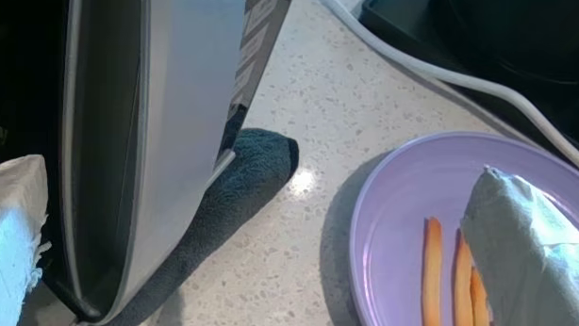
Looking at this photo, is the surface at <283, 110> or the surface at <415, 311> farther from where the picture was taken? Answer in JSON.
Answer: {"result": "surface at <283, 110>"}
Assess if the surface at <244, 157> is at a larger distance from the camera than the surface at <518, 24>. Answer in JSON.
Answer: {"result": false}
What depth does the camera see the surface at <448, 34> at? In mm, please. Answer in JSON.
Answer: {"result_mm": 466}
What's the z-distance of the surface at <439, 150> from the camera? In mm, please. Answer in JSON.
Answer: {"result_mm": 397}
